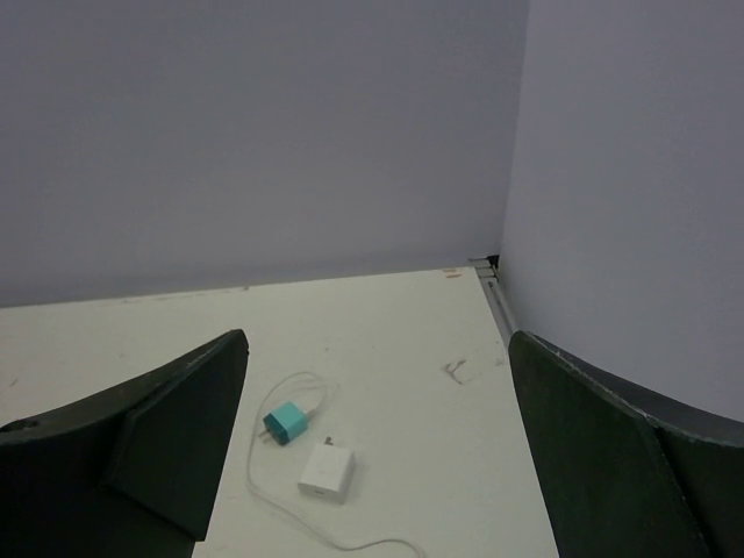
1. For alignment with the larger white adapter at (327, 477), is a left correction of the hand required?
yep
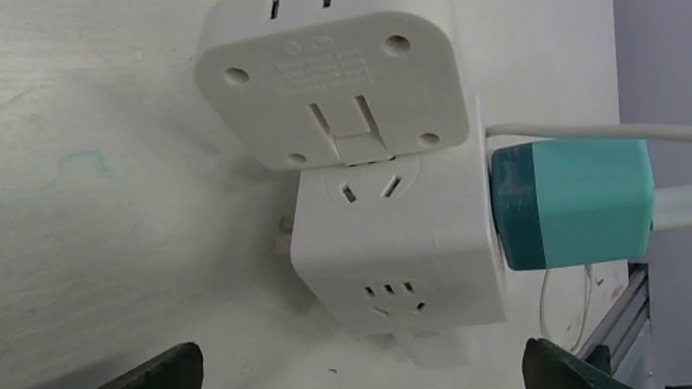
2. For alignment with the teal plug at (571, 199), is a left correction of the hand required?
nope
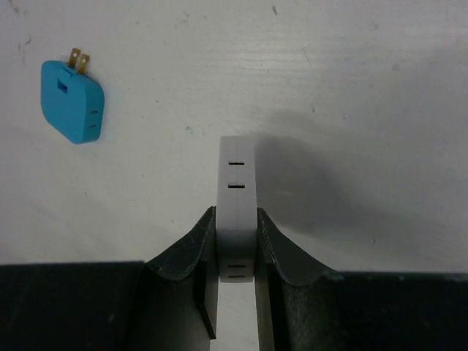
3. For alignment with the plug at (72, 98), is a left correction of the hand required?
yep
